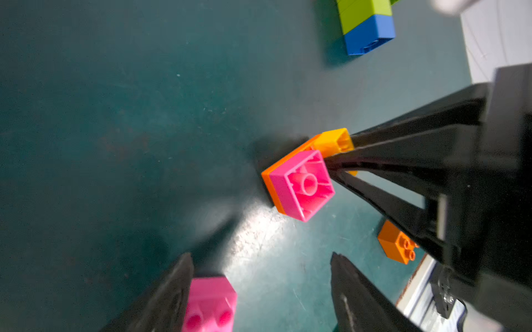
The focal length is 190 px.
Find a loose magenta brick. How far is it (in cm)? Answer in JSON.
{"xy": [210, 304], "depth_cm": 9.1}
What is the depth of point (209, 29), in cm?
11.5
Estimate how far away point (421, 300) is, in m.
0.24
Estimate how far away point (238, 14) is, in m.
0.12
